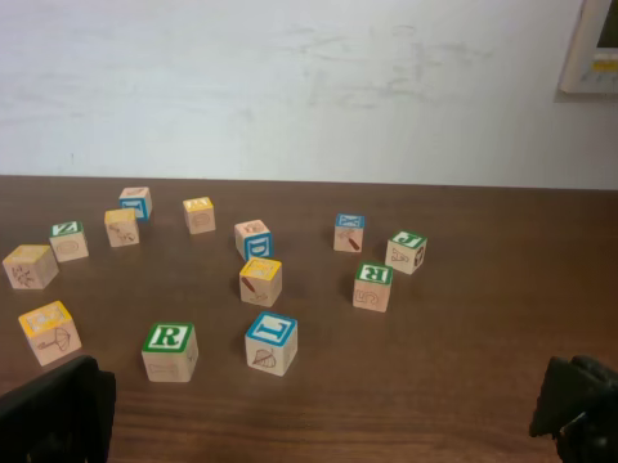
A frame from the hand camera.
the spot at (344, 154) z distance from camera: 62.4 centimeters
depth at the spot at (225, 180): 63.9 centimeters
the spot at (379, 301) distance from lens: 38.4 centimeters
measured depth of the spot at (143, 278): 42.2 centimeters
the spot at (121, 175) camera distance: 64.1 centimeters
